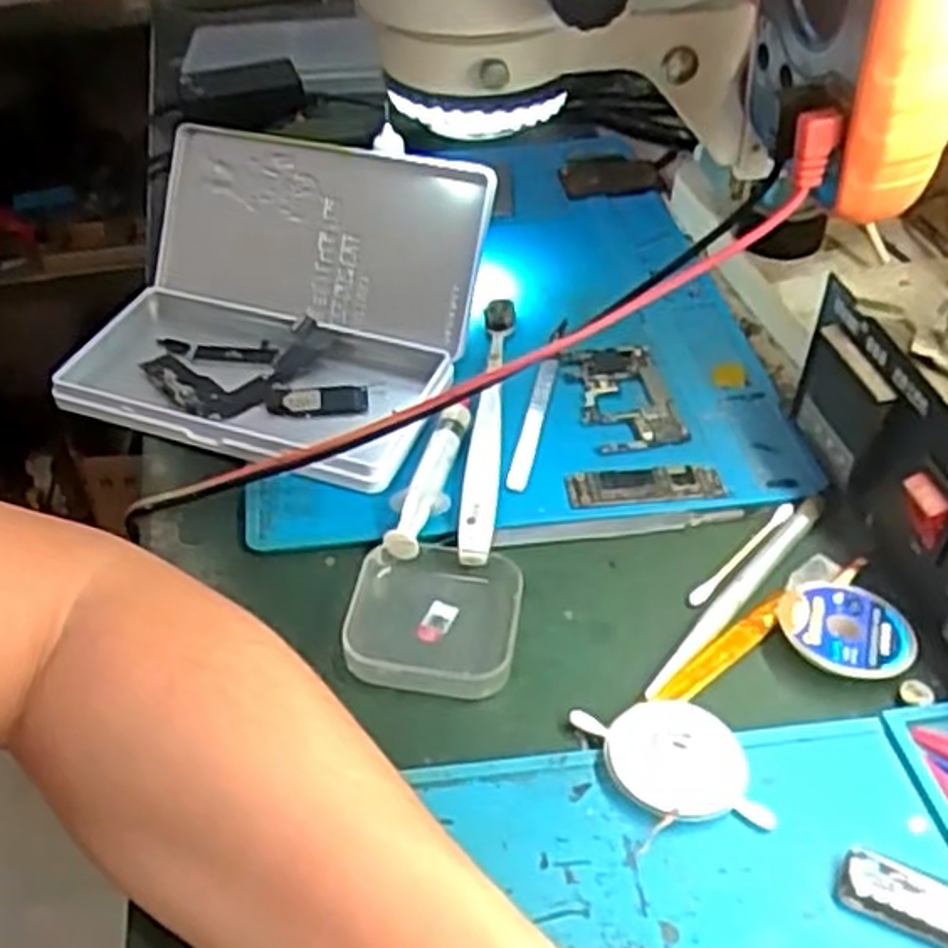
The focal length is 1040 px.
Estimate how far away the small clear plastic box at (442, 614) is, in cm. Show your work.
Edge pixels: (341, 626), (518, 626)
Physical size across the view ≈ 6.8 cm
Apparent size = 518 − 341 = 177 px
Depth = focal length × physical size ÷ apparent size = 1040 × 6.8 ÷ 177 = 40.0 cm
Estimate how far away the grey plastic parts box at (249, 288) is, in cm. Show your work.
Edge pixels: (63, 364), (407, 456)
Physical size across the view ≈ 17.2 cm
Apparent size = √((407 − 63)² + (456 − 364)²) = 356 px
Depth = focal length × physical size ÷ apparent size = 1040 × 17.2 ÷ 356 = 50.2 cm
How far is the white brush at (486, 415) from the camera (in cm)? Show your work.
Edge pixels: (503, 299), (471, 565)
Physical size across the view ≈ 12.2 cm
Apparent size = √((503 − 471)² + (565 − 299)²) = 268 px
Depth = focal length × physical size ÷ apparent size = 1040 × 12.2 ÷ 268 = 47.3 cm
